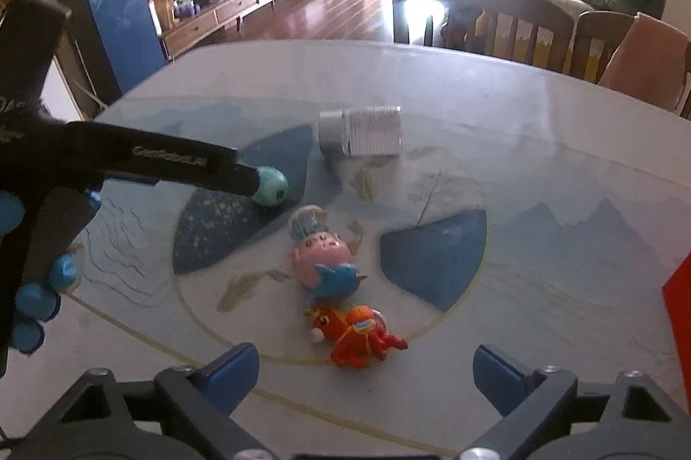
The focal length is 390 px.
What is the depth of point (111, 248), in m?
0.280
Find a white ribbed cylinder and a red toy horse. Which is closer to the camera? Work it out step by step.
White ribbed cylinder: at (361, 130), depth ≈ 29.7 cm
Red toy horse: at (358, 333), depth ≈ 20.8 cm
Compare the depths: 20.8 < 29.7
Closer: red toy horse
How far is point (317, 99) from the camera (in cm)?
39.3
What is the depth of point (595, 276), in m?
0.240
